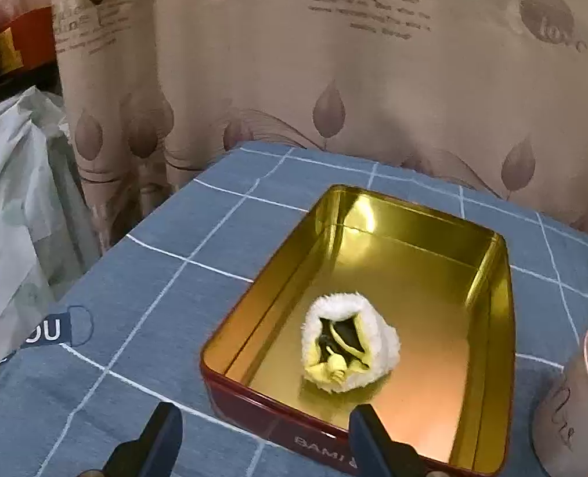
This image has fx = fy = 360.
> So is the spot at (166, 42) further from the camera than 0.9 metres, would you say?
No.
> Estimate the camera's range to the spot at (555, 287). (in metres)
0.314 metres.
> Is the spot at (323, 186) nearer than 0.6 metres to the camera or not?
Yes.
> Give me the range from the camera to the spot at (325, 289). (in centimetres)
29.2 centimetres.
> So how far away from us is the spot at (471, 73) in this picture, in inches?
15.3 inches.
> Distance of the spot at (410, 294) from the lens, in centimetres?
29.1 centimetres.
